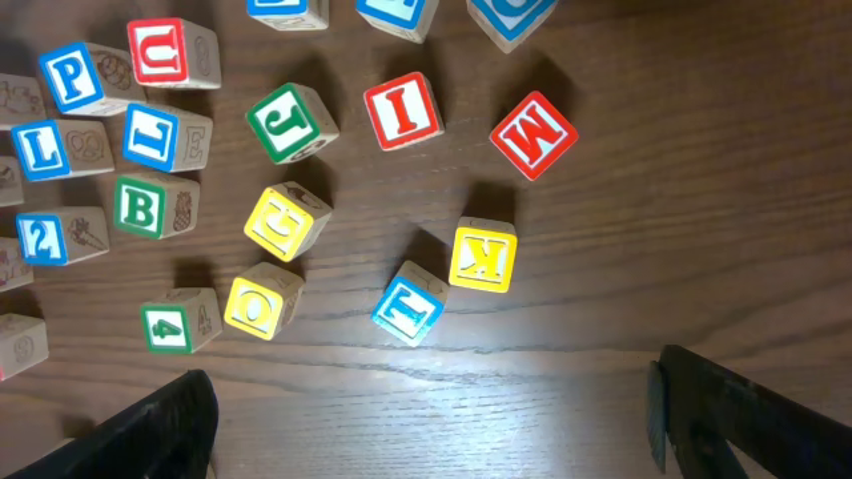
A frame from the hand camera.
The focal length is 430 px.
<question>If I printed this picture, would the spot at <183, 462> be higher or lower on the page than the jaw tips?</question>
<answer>Lower.</answer>
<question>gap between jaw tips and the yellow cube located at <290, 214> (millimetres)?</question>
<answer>Roughly 152 mm.</answer>
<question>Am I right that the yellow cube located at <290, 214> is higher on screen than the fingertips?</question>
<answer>Yes.</answer>
